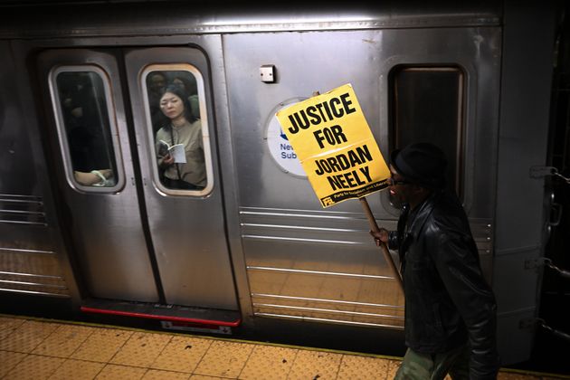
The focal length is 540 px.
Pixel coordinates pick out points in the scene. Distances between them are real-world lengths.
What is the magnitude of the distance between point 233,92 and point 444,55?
142 centimetres

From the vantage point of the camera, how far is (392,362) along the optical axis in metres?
4.09

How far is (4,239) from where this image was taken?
485 cm

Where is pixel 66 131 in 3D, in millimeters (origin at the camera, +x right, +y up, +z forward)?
(-1773, 474, 4418)

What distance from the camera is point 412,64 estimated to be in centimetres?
342

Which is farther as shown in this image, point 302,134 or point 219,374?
point 219,374

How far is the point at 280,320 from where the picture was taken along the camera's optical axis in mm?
4328

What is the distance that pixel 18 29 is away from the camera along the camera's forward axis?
4117 millimetres

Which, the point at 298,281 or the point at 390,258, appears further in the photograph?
the point at 298,281

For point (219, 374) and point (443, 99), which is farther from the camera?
point (219, 374)

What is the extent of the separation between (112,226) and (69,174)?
0.56 metres

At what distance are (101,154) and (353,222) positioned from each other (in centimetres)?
211

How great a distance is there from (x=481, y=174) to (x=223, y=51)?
6.23 feet

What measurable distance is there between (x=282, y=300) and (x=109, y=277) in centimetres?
161

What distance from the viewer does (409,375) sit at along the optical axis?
9.78ft

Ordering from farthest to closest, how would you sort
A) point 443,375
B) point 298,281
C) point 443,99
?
point 298,281, point 443,99, point 443,375

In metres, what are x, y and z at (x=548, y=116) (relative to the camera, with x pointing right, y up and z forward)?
(1.62, 0.45, 3.34)

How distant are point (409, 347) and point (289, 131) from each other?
1.38 meters

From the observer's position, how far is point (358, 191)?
320 centimetres

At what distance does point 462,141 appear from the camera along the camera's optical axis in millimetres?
3500

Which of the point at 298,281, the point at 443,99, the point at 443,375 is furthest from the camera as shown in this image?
the point at 298,281

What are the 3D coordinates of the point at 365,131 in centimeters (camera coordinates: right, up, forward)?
(45, 33, 305)

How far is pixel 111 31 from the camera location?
3.92 m
